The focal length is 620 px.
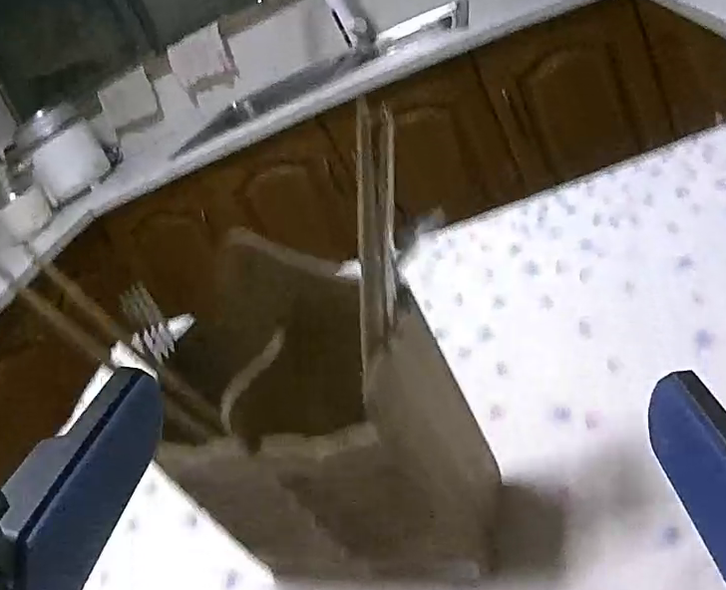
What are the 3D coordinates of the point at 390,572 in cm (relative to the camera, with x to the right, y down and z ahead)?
(1.3, 15.2, 31.1)

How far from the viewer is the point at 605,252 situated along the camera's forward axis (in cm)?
45.1

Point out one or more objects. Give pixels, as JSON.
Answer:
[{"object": "fork", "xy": [150, 323]}, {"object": "holder", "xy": [349, 433]}]

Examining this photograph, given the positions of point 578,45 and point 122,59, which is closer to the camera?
point 578,45

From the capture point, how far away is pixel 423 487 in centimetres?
25.0

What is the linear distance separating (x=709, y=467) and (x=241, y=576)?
337mm

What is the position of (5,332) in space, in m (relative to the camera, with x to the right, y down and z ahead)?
(-0.794, 0.111, 1.205)

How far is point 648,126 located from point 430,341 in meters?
1.142

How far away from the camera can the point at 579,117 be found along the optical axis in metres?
1.202

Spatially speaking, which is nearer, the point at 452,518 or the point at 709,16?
the point at 452,518

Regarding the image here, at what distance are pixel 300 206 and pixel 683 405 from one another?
54.05 inches

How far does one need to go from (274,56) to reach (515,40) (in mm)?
887

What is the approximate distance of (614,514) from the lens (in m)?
0.274

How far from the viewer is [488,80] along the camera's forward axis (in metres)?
1.195

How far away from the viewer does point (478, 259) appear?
1.756 feet

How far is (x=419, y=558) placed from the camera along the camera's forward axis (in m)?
0.292

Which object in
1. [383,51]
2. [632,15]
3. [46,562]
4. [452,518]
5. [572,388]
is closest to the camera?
[46,562]

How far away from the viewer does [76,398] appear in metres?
1.337
